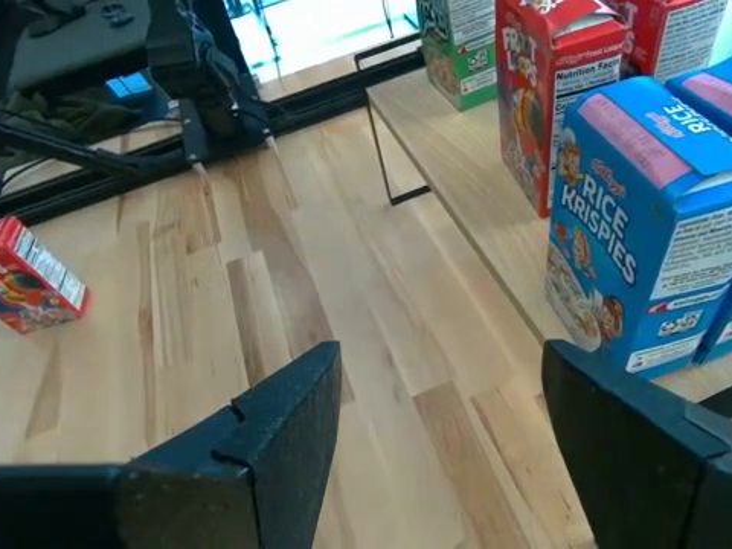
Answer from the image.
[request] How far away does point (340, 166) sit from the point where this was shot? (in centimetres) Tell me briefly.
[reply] The camera sees point (340, 166) at a depth of 65.9 centimetres.
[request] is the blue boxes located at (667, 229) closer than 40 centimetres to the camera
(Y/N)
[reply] Y.
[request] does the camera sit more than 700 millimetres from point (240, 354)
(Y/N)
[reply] N.
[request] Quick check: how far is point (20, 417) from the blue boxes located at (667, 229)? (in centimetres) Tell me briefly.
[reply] Point (20, 417) and the blue boxes located at (667, 229) sit about 57.5 centimetres from each other.
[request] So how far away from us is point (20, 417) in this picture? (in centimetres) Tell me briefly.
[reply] Measured from the camera, point (20, 417) is 50.1 centimetres away.
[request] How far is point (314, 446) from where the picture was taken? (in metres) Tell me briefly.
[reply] The estimated depth of point (314, 446) from the camera is 0.086 metres.
